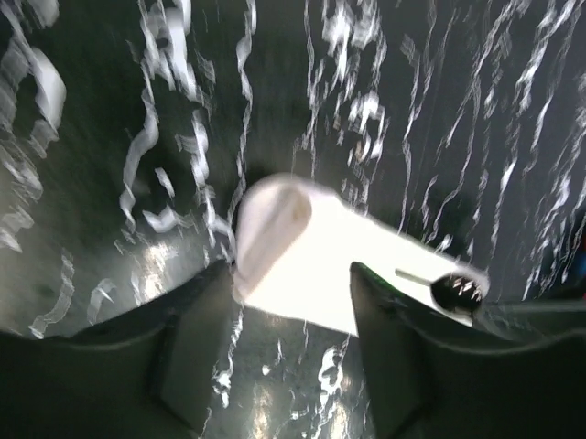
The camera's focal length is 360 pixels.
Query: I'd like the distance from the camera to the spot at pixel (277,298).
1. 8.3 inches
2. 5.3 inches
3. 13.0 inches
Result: 1.
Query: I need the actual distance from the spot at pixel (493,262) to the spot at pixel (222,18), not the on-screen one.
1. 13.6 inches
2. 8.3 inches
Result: 1.
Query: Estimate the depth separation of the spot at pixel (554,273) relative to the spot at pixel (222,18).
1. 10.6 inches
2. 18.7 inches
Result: 1.
